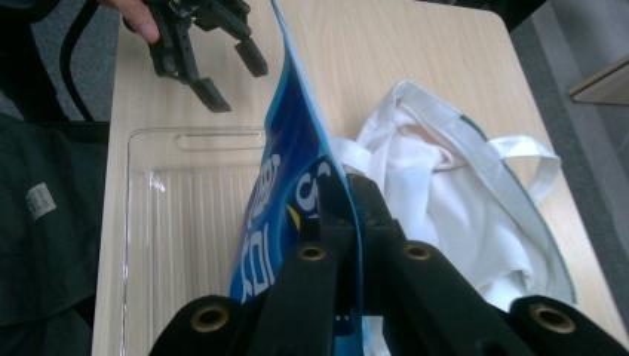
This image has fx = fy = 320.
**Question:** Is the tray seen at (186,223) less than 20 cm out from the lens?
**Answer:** No

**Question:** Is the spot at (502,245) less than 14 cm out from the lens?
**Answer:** No

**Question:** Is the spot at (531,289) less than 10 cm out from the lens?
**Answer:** No

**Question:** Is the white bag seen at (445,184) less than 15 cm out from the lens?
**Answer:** No

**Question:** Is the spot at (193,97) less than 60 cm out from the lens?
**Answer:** Yes

